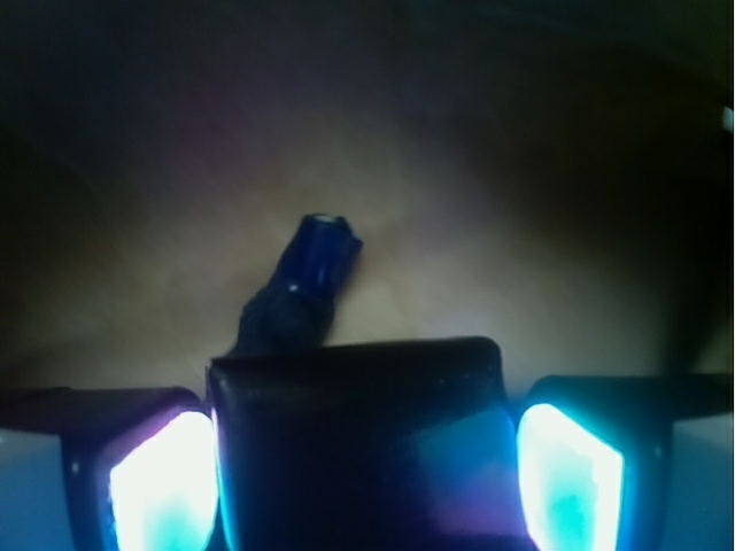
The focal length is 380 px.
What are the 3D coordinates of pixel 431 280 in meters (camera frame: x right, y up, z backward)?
(0.016, 0.000, -0.072)

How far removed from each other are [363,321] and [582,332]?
43 millimetres

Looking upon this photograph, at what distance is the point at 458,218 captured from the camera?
7.5cm

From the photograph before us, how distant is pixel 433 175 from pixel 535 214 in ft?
0.07

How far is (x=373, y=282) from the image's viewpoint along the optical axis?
0.235 ft

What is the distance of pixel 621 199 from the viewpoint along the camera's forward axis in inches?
3.09

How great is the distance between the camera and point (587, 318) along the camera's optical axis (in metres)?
0.07

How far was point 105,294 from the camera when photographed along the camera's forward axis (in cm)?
6.7

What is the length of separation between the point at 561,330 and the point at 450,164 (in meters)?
0.04

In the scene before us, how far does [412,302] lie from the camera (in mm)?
71

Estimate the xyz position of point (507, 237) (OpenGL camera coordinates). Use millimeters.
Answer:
(32, 9, -75)

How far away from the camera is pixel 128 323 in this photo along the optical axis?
6.7 centimetres

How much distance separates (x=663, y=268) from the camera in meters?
0.08

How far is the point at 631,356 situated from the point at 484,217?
1.57 inches
